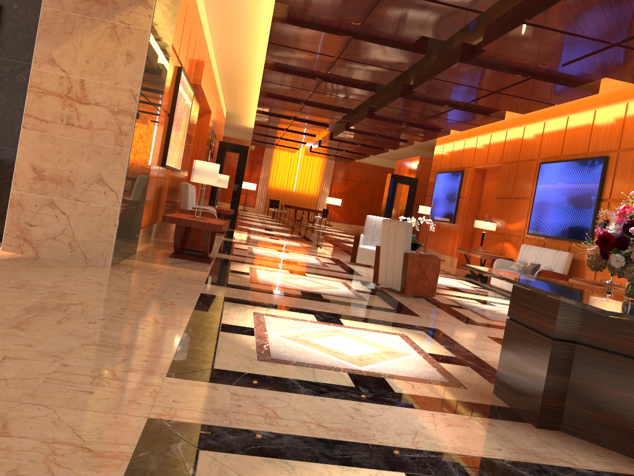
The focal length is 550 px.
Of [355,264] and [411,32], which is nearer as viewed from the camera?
[411,32]

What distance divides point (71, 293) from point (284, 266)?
4251 mm

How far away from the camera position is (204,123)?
13.2m

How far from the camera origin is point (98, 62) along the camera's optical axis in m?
5.37

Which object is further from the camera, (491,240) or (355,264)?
(491,240)

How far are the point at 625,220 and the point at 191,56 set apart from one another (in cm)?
744

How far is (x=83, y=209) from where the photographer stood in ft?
17.7

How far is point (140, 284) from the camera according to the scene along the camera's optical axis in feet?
16.1

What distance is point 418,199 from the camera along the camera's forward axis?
828 inches

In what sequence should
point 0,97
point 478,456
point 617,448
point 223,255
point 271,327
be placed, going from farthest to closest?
point 223,255, point 0,97, point 271,327, point 617,448, point 478,456

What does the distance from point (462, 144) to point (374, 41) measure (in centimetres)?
832

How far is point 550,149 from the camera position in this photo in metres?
10.7

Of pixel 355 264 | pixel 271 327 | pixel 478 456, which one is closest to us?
pixel 478 456

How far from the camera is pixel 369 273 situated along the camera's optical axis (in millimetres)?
9197

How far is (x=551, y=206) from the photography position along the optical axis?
33.4 feet

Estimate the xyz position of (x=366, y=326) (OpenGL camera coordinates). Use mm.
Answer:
(440, -974, -4849)

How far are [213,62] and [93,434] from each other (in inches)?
500

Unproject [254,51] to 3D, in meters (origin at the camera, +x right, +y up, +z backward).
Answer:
(-1.44, 3.76, -12.56)

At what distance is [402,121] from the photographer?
13500mm

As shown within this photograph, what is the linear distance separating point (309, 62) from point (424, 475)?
7844 mm

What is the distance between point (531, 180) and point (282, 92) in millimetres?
5575

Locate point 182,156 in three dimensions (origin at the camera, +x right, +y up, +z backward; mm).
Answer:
(-2389, 1055, -9734)

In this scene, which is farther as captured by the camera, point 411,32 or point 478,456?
point 411,32
